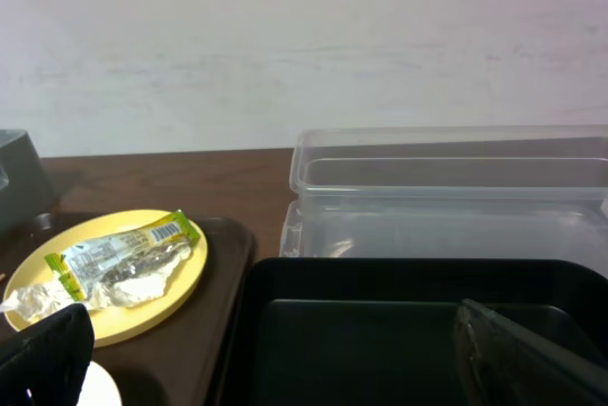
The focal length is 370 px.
> on the wrist cam picture how far up or down is the black tray near x=341, y=342 from where the fingers aim
In cm, please.
down: 14.3cm
> on the wrist cam picture how far up or down is the brown tray near x=159, y=364 from where the fingers aim
In cm, please.
down: 15.6cm
> Where does the brown tray near x=159, y=364 sit laterally compared with the fingertips? In cm, please.
left: 8.1cm
> which way to nudge the arm for the black tray near x=341, y=342, left or right
right
